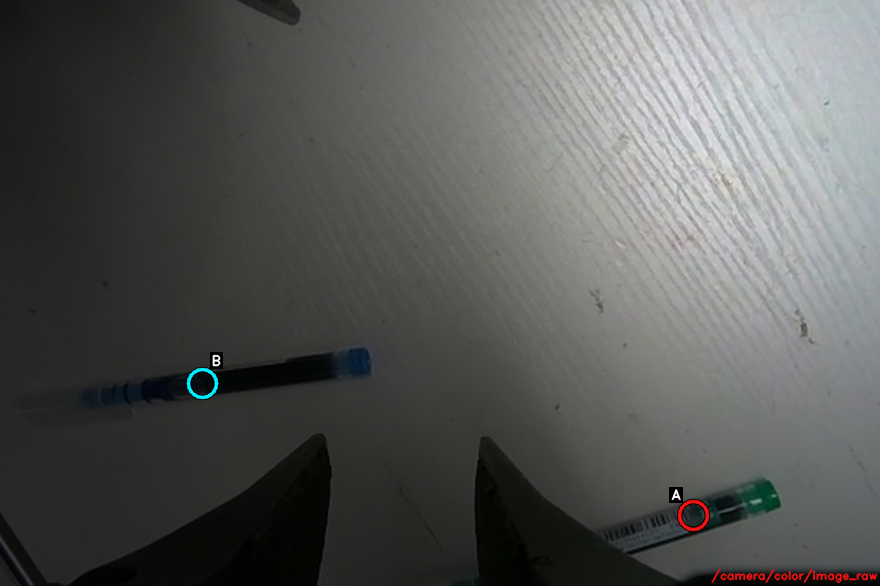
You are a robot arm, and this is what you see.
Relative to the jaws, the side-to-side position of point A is 9.0 centimetres right.
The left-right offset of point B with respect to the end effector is 7.6 centimetres left.
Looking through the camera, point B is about 24.6 centimetres away.
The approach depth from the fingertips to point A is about 2.2 centimetres.
